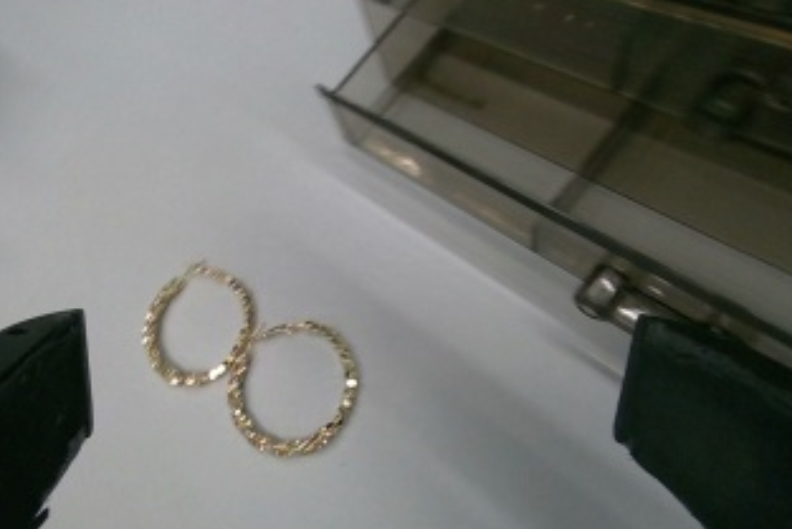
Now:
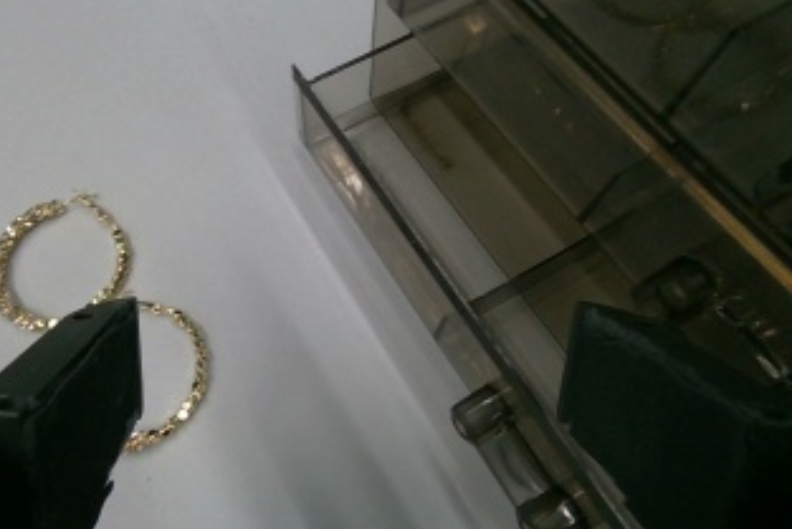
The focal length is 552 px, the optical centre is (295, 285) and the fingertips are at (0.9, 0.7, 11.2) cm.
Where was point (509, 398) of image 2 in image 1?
[622, 266]
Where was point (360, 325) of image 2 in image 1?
[463, 268]
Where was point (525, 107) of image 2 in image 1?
[527, 25]
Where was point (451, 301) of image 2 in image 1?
[535, 211]
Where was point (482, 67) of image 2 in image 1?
[474, 10]
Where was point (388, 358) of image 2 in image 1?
[499, 284]
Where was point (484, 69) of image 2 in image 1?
[477, 11]
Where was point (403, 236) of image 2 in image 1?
[468, 176]
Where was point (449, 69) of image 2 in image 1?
[446, 26]
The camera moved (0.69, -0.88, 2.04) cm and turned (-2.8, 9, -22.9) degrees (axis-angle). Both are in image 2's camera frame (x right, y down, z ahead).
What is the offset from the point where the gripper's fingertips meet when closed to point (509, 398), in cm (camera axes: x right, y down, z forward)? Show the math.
Match in image 1: (622, 266)
Lens distortion: small
Without the rotation = (622, 266) rotated by (2.8, -9, 22.9) degrees = (504, 345)
Parallax in y = 345 - 398 = -53 px
Pixels from centre = 345 - 285 = 60 px
Depth = (focal length * move down - pixels from centre * move ahead) / parallax = (552 * (-0.88) - 60 * 2.04) / (-53) = (-485.76 - 122.4) / (-53) = -608.16 / (-53) = 11.5 cm
Right of the camera = (x - centre x) * depth / focal length = (509 - 295) * 11.5 / 552 = 4.5 cm
Down from the camera = (y - centre y) * depth / focal length = (398 - 285) * 11.5 / 552 = 2.4 cm
From the fingertips = (right, down, depth) - fingertips = (4.5, 2.4, 11.5) - (0.9, 0.7, 11.2) = (3.6, 1.7, 0.3) cm
Between the fingers? maybe
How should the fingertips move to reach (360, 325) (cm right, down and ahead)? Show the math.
Match in image 1: (463, 268)
Lens distortion: small
Without the rotation = (463, 268) rotated by (2.8, -9, 22.9) degrees = (373, 290)
Parallax in y = 290 - 325 = -35 px
Pixels from centre = 290 - 285 = 5 px
Depth = (focal length * move down - pixels from centre * move ahead) / parallax = (552 * (-0.88) - 5 * 2.04) / (-35) = (-485.76 - 10.2) / (-35) = -495.96 / (-35) = 14.2 cm
Right of the camera = (x - centre x) * depth / focal length = (360 - 295) * 14.2 / 552 = 1.7 cm
Down from the camera = (y - centre y) * depth / focal length = (325 - 285) * 14.2 / 552 = 1.0 cm
From the fingertips = (right, down, depth) - fingertips = (1.7, 1.0, 14.2) - (0.9, 0.7, 11.2) = (0.8, 0.3, 3.0) cm
Between the fingers? no
